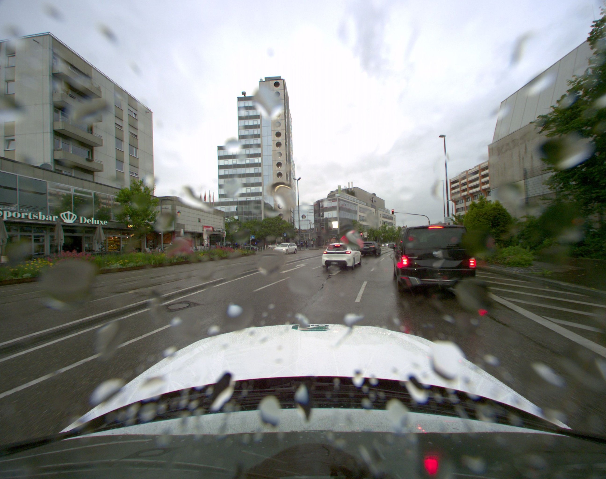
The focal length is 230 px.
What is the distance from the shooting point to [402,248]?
20.5 ft

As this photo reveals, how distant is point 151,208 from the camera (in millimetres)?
24980

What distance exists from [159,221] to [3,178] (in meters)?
14.1

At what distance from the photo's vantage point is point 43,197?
1889cm

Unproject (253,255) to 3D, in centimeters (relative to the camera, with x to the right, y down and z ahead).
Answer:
(-620, 204, 2633)

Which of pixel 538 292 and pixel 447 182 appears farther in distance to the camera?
pixel 447 182

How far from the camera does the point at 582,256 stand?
12981 millimetres

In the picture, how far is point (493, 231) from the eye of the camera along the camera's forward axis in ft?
38.4

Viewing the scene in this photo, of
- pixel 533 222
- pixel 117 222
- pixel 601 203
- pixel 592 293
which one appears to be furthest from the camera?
pixel 117 222

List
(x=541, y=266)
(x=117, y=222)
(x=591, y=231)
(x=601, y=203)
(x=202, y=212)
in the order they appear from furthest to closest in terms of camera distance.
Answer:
(x=202, y=212) > (x=117, y=222) > (x=591, y=231) > (x=601, y=203) > (x=541, y=266)

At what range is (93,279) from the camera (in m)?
10.4

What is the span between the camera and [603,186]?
39.1 feet

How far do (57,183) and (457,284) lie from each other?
3010 cm

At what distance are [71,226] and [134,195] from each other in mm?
6122

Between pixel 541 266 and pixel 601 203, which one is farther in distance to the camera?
pixel 601 203

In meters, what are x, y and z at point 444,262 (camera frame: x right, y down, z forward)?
(3.53, 0.62, 5.84)

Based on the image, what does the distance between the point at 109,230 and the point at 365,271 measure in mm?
28396

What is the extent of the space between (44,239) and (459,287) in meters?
29.5

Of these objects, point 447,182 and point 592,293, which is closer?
point 592,293

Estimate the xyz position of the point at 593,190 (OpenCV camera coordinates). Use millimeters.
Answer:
(14513, -2400, 11479)

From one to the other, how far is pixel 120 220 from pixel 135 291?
2068 cm

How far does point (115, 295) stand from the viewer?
22.5 ft

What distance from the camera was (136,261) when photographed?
14.2m
